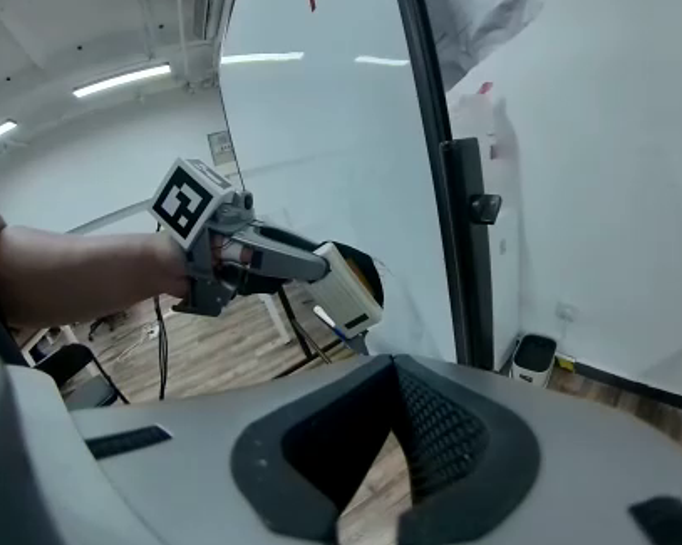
[request] Can you tell how far the spot at pixel (166, 134) is from the camera in cm? A rough figure will do. Use a full sentence.
[reply] The spot at pixel (166, 134) has a depth from the camera of 356 centimetres.
[request] Estimate how far from the lens the spot at pixel (610, 153) is. Give it in cm. A rough figure will do. Use a full sentence.
[reply] The z-distance from the camera to the spot at pixel (610, 153) is 48 centimetres.
[request] Estimate how far from the lens the spot at pixel (436, 84) is. Give it in cm. A rough figure will do. Use a full sentence.
[reply] From where the picture was taken, the spot at pixel (436, 84) is about 16 centimetres away.
[request] From where the camera stands, is the spot at pixel (248, 24) or the spot at pixel (433, 279) closer? Use a full sentence.
[reply] Weighing the spot at pixel (248, 24) against the spot at pixel (433, 279) for camera distance, the nearer is the spot at pixel (433, 279).
